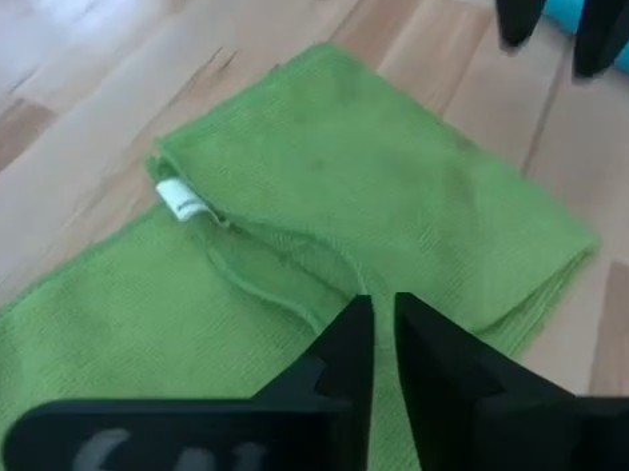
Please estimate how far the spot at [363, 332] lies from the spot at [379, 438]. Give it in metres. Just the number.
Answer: 0.077
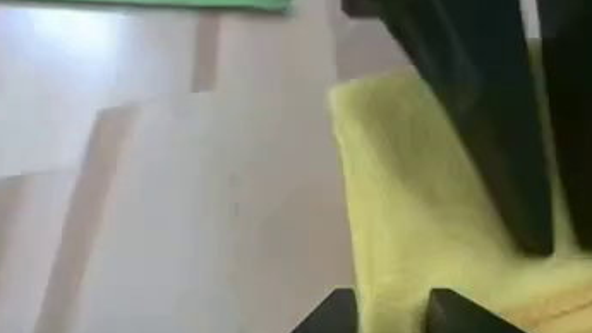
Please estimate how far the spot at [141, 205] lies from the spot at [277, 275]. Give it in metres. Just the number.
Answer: 0.053
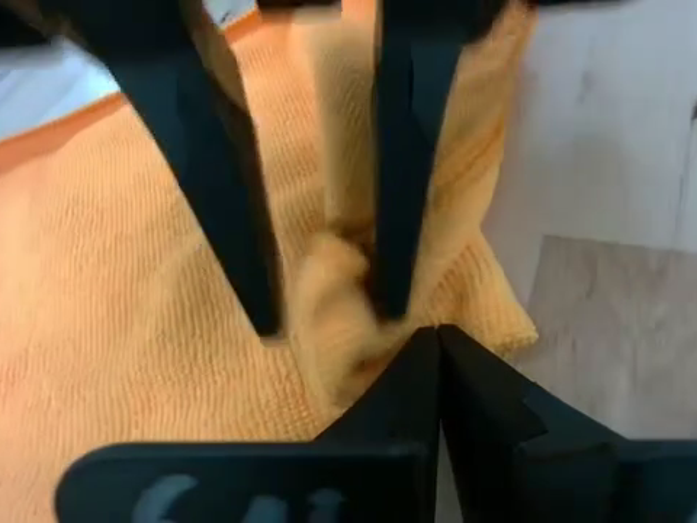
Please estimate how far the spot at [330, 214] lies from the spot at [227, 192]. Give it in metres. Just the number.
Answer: 0.045
